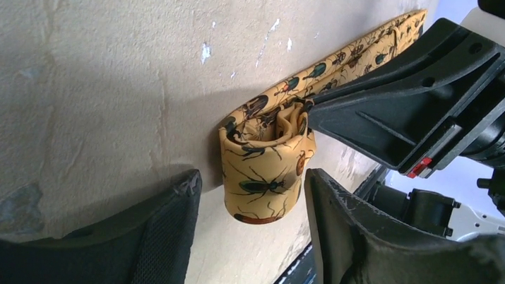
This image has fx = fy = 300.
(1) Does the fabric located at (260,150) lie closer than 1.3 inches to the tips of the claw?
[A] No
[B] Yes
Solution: [B] Yes
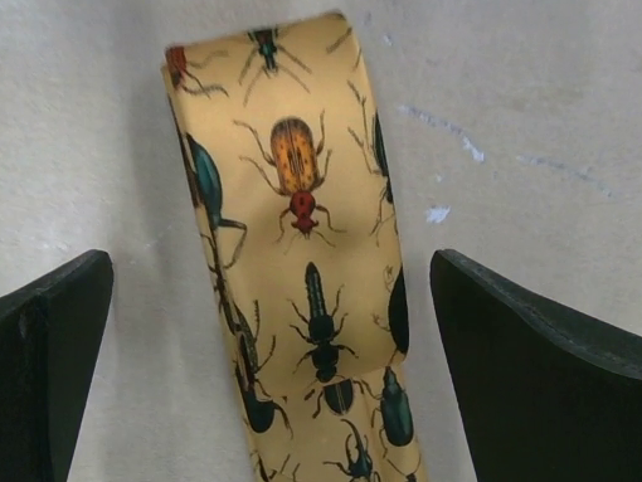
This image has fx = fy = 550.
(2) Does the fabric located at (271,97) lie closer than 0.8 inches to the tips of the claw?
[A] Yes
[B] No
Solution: [B] No
